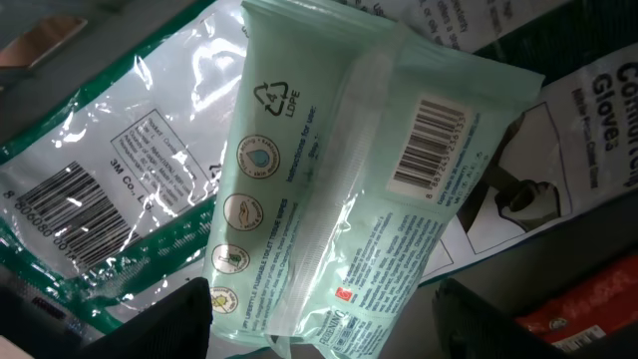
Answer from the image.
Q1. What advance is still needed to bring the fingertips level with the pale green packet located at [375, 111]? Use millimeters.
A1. 18 mm

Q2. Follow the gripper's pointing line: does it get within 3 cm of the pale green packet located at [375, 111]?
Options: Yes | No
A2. No

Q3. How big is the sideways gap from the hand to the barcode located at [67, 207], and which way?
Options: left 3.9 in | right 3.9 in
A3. left 3.9 in

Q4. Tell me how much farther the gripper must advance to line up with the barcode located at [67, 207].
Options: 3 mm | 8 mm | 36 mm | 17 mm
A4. 36 mm

